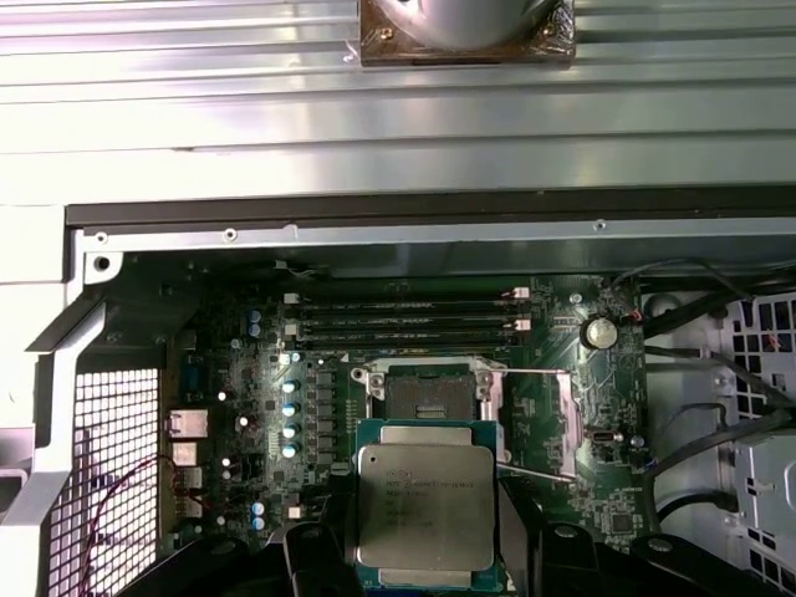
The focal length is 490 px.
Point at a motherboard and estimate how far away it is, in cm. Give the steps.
Position in the image: (300, 360)
Edges: (172, 410), (646, 412)
Apparent size = √((646 - 172)² + (412 - 410)²) = 474 px
Actual size ≈ 30.2 cm
Depth = focal length × actual size / apparent size = 490 × 30.2 / 474 = 31.2 cm
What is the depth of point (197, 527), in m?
0.308
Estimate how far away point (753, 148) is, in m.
0.353
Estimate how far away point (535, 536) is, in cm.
10.8
